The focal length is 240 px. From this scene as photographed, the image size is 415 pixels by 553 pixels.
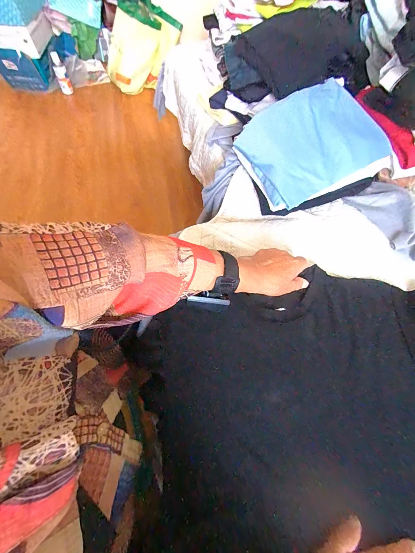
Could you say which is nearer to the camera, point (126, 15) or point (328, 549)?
point (328, 549)

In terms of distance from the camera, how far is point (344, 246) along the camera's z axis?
475 millimetres

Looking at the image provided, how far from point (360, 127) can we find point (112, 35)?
5.565ft

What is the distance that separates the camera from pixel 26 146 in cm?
128.1

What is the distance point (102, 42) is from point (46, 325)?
2.081 meters

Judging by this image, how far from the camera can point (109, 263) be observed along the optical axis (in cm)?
21.9

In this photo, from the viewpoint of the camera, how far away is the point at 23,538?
15.7 cm

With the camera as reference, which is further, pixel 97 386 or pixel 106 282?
pixel 97 386

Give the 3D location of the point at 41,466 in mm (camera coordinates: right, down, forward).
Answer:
(-123, 141, 180)

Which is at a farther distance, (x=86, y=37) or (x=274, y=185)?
(x=86, y=37)

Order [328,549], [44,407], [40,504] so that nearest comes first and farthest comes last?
[40,504], [44,407], [328,549]

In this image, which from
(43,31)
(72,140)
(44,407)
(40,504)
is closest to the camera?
(40,504)

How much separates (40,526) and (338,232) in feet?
1.863

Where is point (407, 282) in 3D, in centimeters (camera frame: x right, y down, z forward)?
(35.9, 1.1, 43.6)

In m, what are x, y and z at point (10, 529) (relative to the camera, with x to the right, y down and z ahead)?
(-0.123, 0.158, 0.151)

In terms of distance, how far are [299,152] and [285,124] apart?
6.8 centimetres

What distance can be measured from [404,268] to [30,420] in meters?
0.576

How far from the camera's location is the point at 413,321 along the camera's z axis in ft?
1.340

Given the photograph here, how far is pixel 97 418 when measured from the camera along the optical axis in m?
0.279

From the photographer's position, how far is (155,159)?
4.145 ft

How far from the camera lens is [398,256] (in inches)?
17.83

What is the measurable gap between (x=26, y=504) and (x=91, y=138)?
4.970 ft

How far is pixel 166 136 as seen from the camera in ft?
4.065
